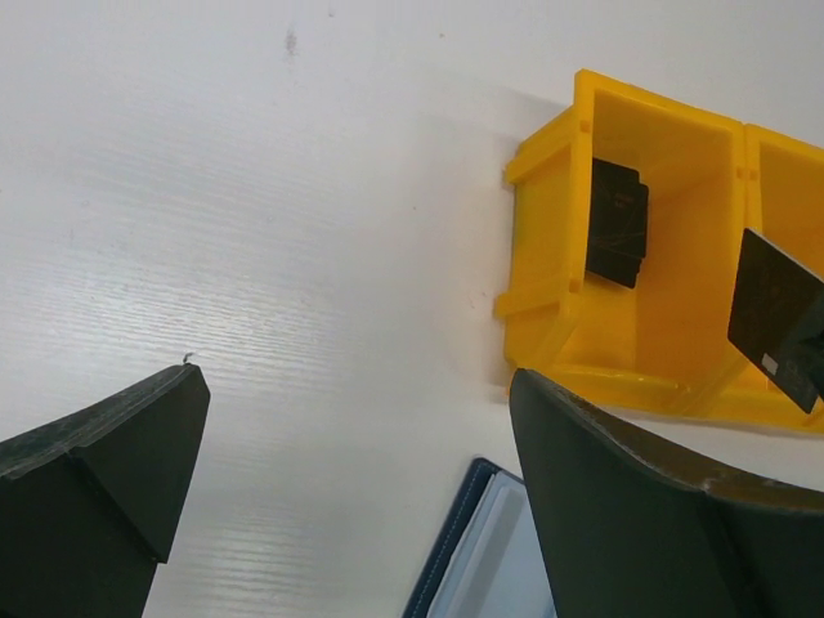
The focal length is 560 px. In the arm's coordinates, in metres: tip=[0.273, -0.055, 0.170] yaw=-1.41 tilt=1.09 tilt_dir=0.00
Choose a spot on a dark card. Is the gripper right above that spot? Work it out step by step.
Dark card: at (783, 310)
Going straight down, the gripper lands at: (278, 397)
Error right in the picture ≈ 0.197 m
Error up in the picture ≈ 0.035 m
Picture right, in the arm's axes = (cos(yaw), sin(yaw)) = (cos(-1.41), sin(-1.41)) = (0.160, -0.987)
Picture up, in the arm's axes = (-sin(yaw), cos(yaw)) = (0.987, 0.160)
Move = error right × picture right + error up × picture up = 0.197 × (0.160, -0.987) + 0.035 × (0.987, 0.160) = (0.066, -0.189) m
Target = tip + move = (0.273, -0.055) + (0.066, -0.189) = (0.339, -0.244) m
Length of the move = √(0.066² + (-0.189)²) = 0.200 m
Lined up (within 0.02 m)? 0.200 ≥ 0.02, so no
